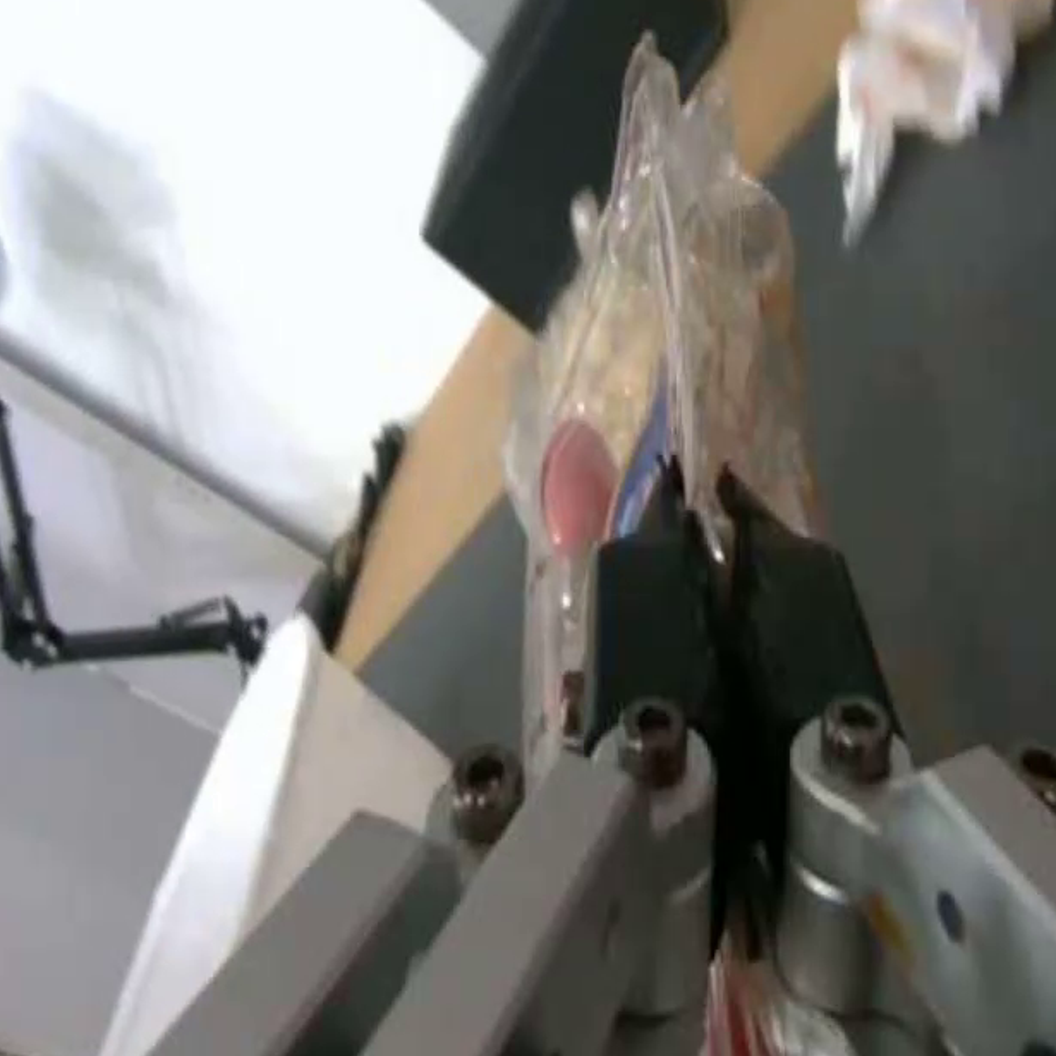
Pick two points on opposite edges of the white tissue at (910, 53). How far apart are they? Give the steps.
Actual size ≈ 5.0 cm
Endpoints: (859, 25), (1000, 103)
Size in the image = √((1000 - 859)² + (103 - 25)²) = 161 px
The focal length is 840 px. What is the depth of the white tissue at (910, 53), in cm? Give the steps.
Distance = focal length × actual size / size in the image = 840 × 5.0 / 161 = 26.1 cm
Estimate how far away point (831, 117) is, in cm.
34.7
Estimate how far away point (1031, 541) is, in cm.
20.3
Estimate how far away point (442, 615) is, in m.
0.537
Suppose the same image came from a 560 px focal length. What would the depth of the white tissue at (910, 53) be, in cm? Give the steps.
Distance = focal length × actual size / size in the image = 560 × 5.0 / 161 = 17.4 cm
